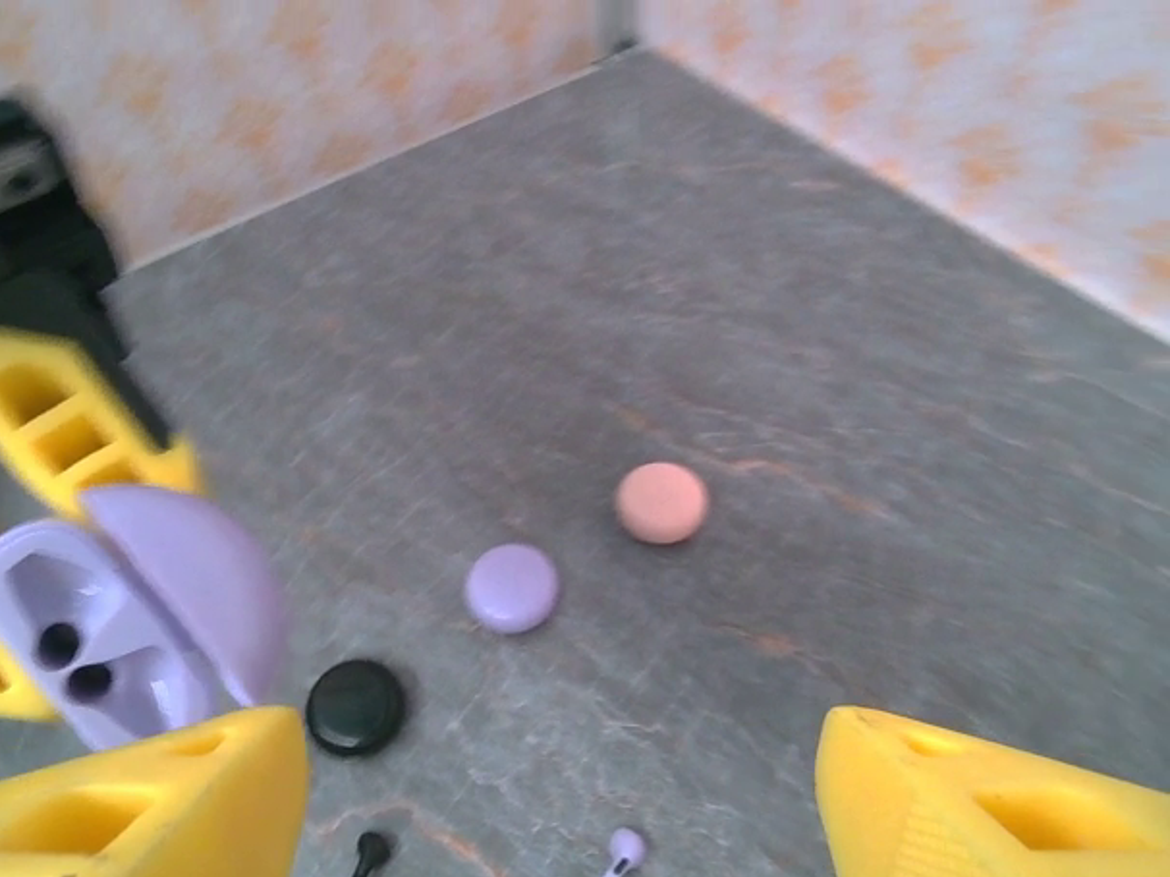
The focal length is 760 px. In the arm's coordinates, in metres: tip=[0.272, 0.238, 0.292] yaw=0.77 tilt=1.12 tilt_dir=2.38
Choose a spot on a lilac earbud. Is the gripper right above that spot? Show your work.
Lilac earbud: pixel (626, 845)
Where the gripper would land: below the picture
Gap right in the picture ≈ 0.006 m
Gap up in the picture ≈ 0.038 m
Picture right, in the arm's axes = (cos(yaw), sin(yaw)) = (cos(0.77), sin(0.77)) = (0.718, 0.696)
Picture up, in the arm's axes = (-sin(yaw), cos(yaw)) = (-0.696, 0.718)
Move = gap right × picture right + gap up × picture up = 0.006 × (0.718, 0.696) + 0.038 × (-0.696, 0.718) = (-0.022, 0.031) m
Goal = tip + move = (0.272, 0.238) + (-0.022, 0.031) = (0.250, 0.269) m
Length of the move = √((-0.022)² + 0.031²) = 0.038 m
Lined up (within 0.02 m)? 0.038 ≥ 0.02, so no
